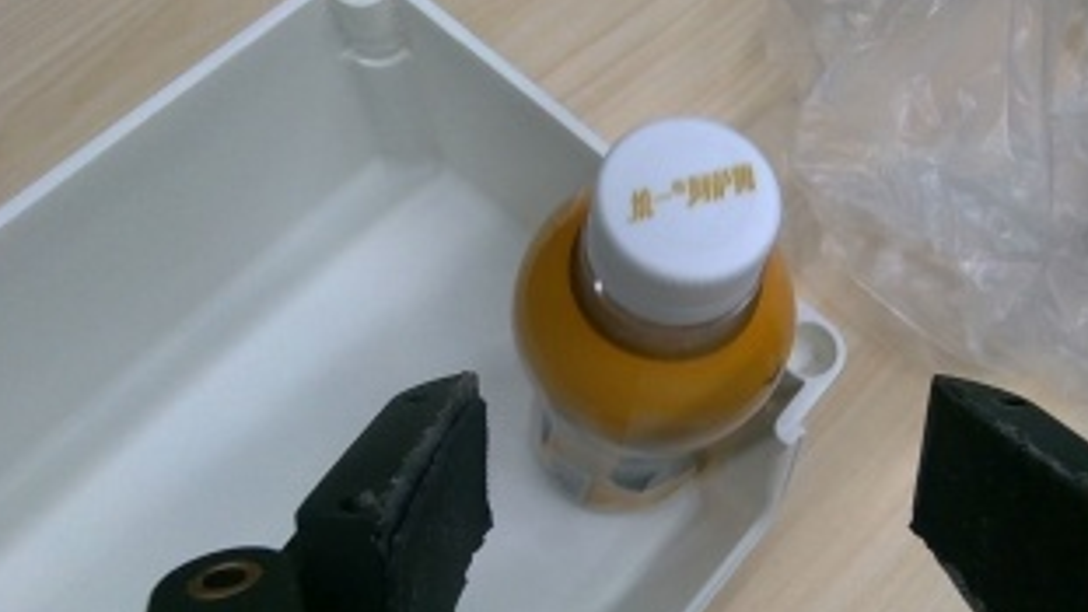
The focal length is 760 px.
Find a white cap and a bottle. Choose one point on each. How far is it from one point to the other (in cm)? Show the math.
White cap: pixel (683, 204), depth ≈ 11.6 cm
Bottle: pixel (655, 302), depth ≈ 12.1 cm
Offset across the image ≈ 1.5 cm
Depth offset = 12.1 − 11.6 = 0.5 cm
Straight-line distance = √(offset across the image² + depth offset²) = √(1.5² + 0.5²) = 1.6 cm
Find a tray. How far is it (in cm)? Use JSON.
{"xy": [166, 330], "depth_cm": 26.6}
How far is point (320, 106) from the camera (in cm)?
25.6
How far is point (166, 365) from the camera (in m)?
0.268
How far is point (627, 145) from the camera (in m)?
0.118
